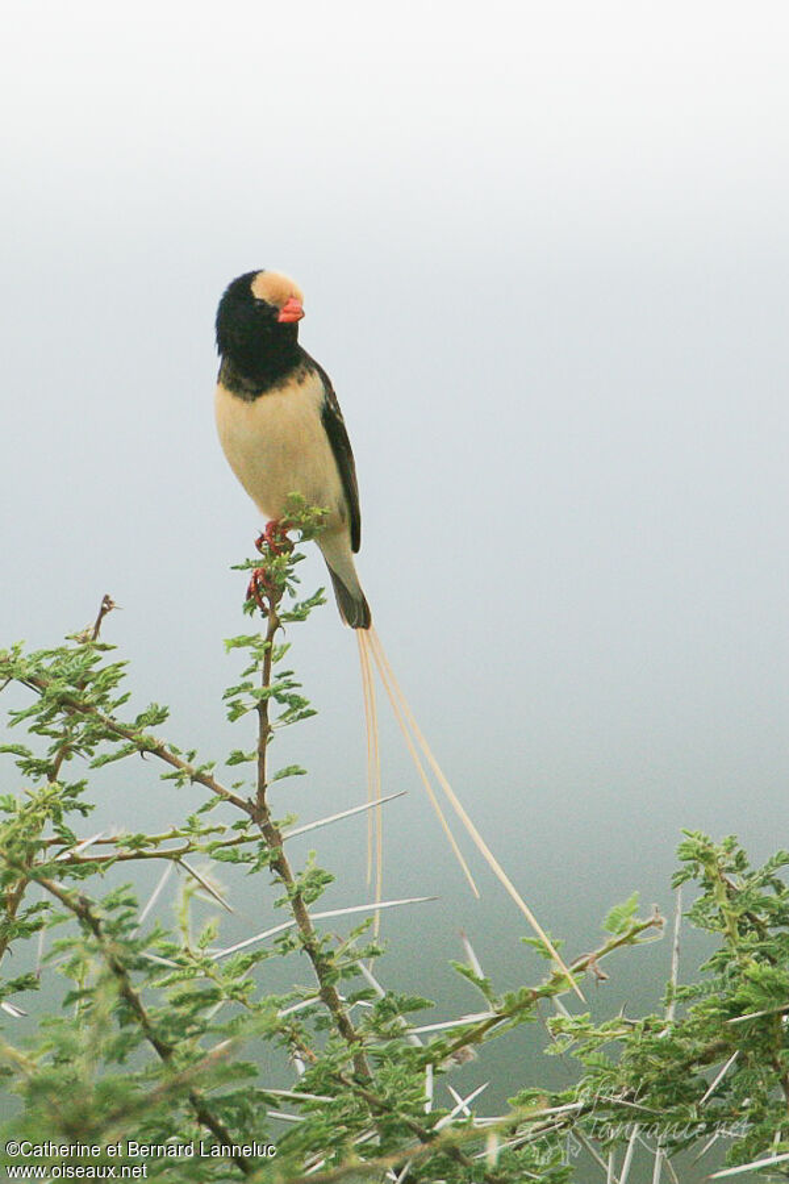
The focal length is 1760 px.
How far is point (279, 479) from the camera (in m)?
0.542
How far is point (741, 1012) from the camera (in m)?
0.342
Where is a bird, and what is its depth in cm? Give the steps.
Location: (320, 468)
Edges: (230, 284), (577, 989)
Size in pixels = sqrt((577 - 230)^2 + (989 - 284)^2) = 786 px
Actual size ≈ 24.0 cm
Depth = focal length * actual size / size in pixels = 1760 * 24.0 / 786 = 53.7 cm
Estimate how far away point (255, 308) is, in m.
0.532
